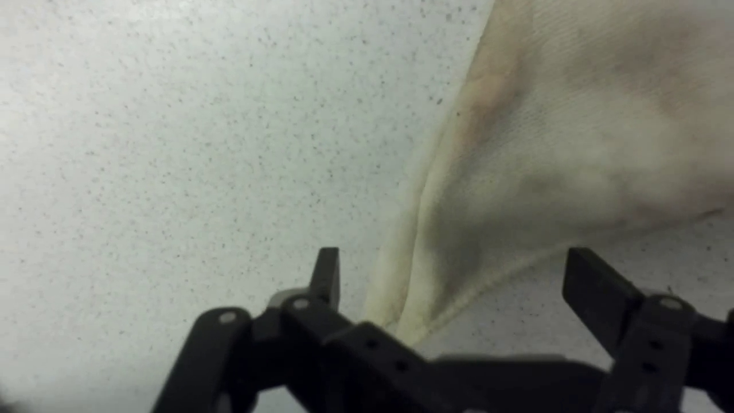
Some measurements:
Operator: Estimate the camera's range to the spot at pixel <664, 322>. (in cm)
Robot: About 10.6 centimetres.
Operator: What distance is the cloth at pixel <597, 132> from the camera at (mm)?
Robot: About 186 millimetres.
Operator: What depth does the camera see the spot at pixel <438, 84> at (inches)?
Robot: About 7.6 inches.
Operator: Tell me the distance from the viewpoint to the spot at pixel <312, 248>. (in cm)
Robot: About 24.5 centimetres.
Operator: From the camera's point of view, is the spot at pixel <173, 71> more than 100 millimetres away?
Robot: Yes.
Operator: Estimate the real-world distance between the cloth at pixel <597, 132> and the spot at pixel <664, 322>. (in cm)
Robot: About 10.5 centimetres.
